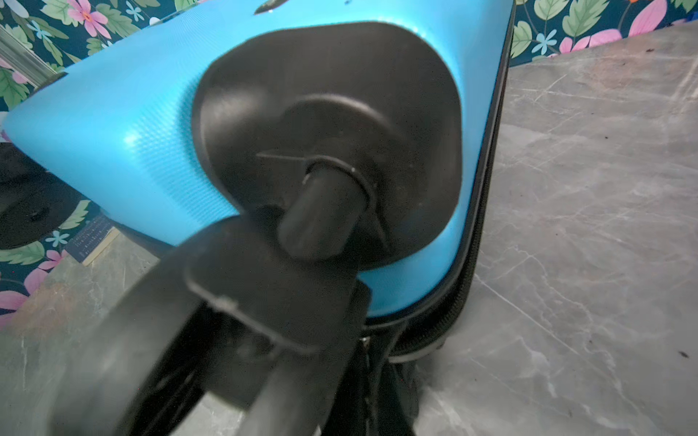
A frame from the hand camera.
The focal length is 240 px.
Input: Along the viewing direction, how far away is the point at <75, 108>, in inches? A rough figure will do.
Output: 4
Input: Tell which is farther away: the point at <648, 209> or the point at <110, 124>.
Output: point at <648, 209>
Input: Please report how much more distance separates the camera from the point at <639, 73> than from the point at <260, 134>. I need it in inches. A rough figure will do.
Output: 9
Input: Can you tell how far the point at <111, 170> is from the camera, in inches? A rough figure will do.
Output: 4
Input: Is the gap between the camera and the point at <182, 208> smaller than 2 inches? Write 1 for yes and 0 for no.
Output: 0
